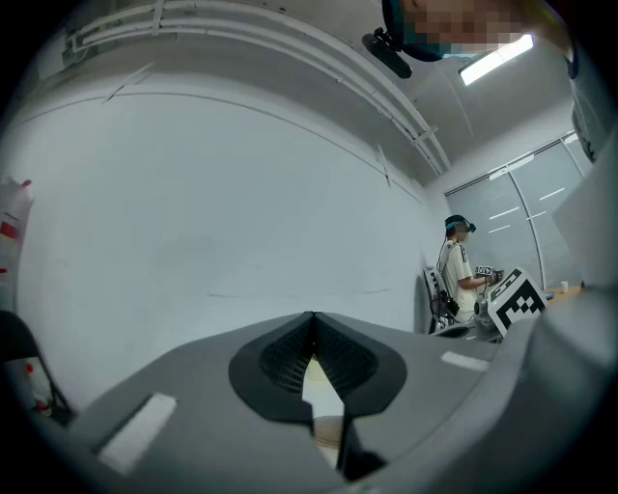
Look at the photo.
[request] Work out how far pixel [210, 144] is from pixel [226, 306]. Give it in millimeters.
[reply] 706mm
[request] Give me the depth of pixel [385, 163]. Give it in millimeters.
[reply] 1322mm
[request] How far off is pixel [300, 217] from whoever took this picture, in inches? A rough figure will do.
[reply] 26in
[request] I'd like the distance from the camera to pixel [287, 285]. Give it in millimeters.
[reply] 561mm
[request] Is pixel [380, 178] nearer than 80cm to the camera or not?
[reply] nope
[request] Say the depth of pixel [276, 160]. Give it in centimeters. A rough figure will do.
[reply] 68cm
